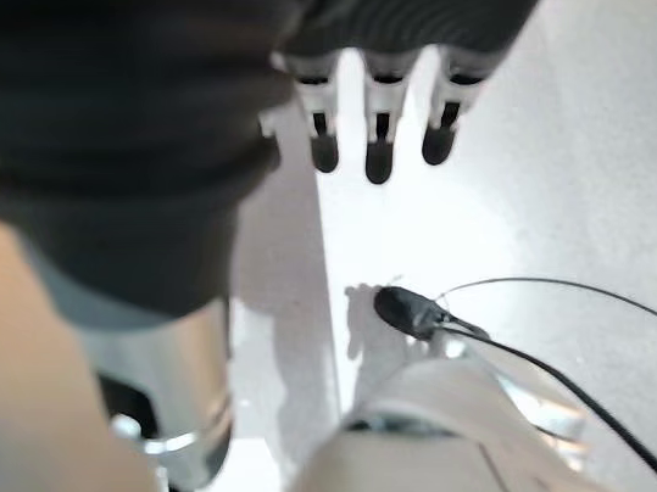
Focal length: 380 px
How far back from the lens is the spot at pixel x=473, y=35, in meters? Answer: around 0.083 m
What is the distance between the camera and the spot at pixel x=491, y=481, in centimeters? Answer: around 9.1 cm
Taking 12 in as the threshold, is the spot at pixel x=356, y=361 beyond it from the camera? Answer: yes
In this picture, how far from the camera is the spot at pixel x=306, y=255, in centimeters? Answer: around 66.6 cm
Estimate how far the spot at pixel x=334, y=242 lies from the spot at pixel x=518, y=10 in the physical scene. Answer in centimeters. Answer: around 58.6 cm
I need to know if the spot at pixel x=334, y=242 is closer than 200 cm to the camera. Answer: yes
